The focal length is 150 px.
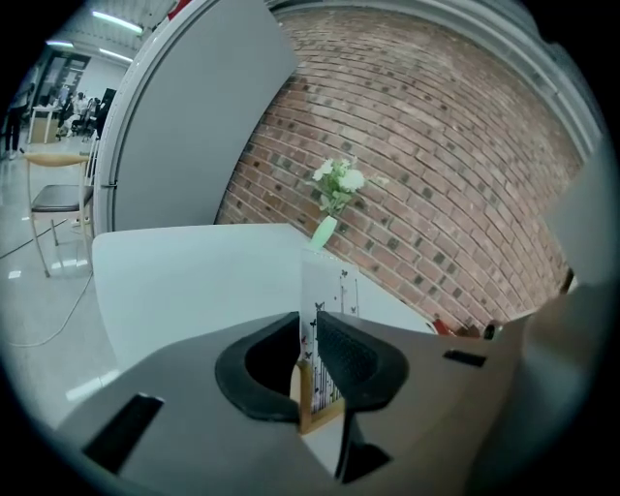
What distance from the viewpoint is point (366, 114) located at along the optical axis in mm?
461

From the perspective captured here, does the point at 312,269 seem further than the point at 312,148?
No

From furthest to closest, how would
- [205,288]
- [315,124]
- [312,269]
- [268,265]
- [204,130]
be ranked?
[315,124], [204,130], [268,265], [205,288], [312,269]

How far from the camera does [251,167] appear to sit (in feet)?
2.195

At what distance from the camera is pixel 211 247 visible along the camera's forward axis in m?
0.230

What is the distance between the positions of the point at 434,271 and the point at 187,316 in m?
0.711

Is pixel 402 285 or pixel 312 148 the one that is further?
pixel 312 148

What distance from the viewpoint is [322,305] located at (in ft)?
0.390

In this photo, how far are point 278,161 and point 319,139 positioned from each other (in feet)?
0.683

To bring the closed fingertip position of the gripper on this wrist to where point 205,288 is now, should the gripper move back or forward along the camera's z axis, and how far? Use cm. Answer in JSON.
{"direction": "forward", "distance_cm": 5.0}

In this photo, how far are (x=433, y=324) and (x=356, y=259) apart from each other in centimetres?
45.7

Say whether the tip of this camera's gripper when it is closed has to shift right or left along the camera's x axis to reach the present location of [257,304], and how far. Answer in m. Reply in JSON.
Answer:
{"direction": "left", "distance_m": 0.076}

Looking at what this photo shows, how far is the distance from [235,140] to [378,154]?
0.603 meters

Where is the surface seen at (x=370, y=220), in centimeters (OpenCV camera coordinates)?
(23.8, -9.1, 52.6)

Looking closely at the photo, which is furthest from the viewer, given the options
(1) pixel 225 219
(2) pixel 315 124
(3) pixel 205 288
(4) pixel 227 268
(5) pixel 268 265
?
(1) pixel 225 219

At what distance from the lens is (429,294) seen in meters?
0.476

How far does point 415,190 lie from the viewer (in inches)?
17.83

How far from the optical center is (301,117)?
21.67 inches

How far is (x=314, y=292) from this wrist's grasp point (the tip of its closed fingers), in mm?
16

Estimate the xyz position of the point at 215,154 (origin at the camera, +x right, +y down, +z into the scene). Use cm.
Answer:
(-38.5, -37.7, 49.7)

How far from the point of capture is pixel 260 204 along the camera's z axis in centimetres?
67.8

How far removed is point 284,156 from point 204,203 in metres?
0.436

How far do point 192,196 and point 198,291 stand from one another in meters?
0.587

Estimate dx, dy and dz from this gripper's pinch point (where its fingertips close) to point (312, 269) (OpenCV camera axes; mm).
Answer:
(-4, -32, 11)

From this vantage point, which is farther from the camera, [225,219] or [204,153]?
[225,219]

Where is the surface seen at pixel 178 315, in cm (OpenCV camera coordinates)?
(-13.1, 7.3, 11.2)

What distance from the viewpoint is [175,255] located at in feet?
0.549
